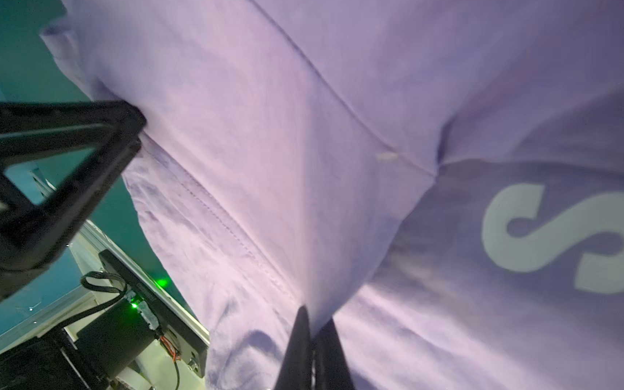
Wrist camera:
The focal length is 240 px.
I need to know if the printed white letter at pixel <561, 234> is closer than 3 centimeters to the camera. (Y/N)
N
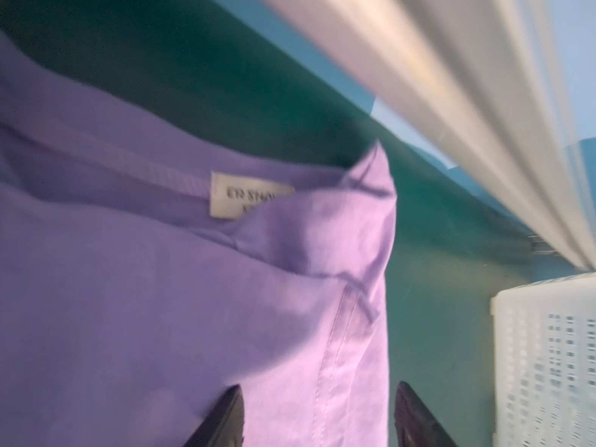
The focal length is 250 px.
I need to know if the spot at pixel <159, 59> is closer than 4.1 centimeters to the camera. (Y/N)
N
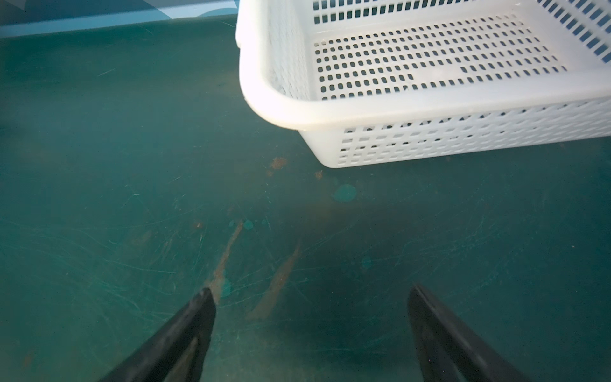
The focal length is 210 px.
I need to know if the spot at pixel <256, 22> is closer than 7 centimeters to the camera. (Y/N)
N
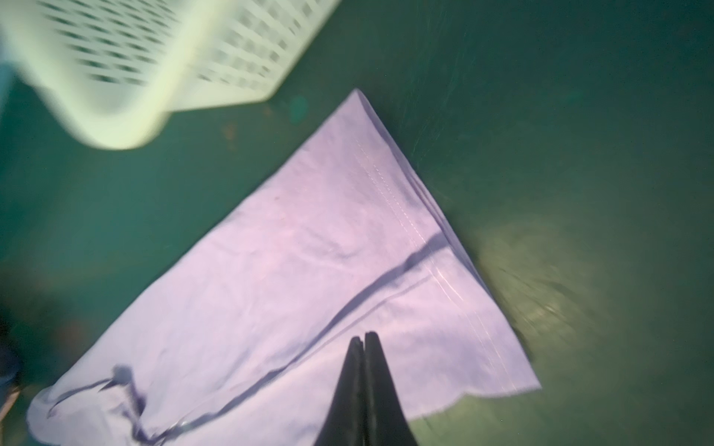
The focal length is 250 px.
I need to know if the lavender t-shirt at pixel <309, 270> is closer than 10 centimeters to the camera. (Y/N)
N
